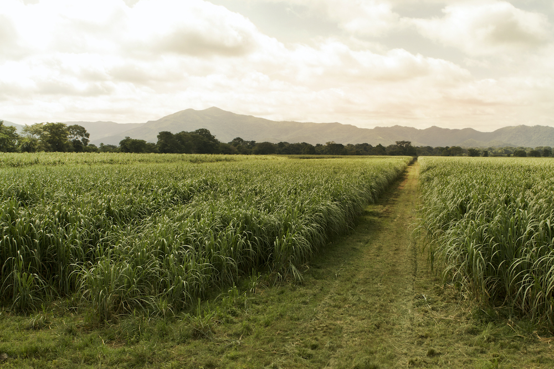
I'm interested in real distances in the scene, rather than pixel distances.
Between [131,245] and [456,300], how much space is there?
5.78m

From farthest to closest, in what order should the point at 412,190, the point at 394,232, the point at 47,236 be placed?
the point at 412,190, the point at 394,232, the point at 47,236

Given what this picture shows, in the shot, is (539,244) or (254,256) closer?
(539,244)

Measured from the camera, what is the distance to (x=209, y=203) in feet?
25.0

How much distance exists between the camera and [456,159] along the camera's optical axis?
4400cm

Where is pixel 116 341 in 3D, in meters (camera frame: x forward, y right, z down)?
(3.46, -2.01, 1.97)

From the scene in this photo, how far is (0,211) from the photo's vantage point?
5457mm

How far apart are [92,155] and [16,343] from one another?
3660 centimetres

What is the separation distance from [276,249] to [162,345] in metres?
2.72

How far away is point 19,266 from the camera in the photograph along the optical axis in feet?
14.3

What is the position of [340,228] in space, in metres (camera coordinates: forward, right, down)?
(8.45, 1.94, 1.36)

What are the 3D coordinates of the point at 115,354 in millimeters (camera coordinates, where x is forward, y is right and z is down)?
(3215, -1880, 1980)

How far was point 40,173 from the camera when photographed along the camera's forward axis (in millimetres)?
13445

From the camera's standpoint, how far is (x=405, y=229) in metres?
9.01

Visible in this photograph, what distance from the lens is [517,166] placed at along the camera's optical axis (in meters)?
20.8

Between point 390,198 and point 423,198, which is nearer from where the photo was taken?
point 423,198

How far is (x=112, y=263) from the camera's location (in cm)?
467

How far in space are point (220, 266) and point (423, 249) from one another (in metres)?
4.46

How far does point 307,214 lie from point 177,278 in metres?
3.79

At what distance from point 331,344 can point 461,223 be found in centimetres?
406

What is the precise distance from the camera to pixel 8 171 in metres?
14.1

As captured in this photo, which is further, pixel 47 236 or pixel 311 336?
pixel 47 236

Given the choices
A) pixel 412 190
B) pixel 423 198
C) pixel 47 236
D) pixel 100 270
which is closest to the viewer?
pixel 100 270
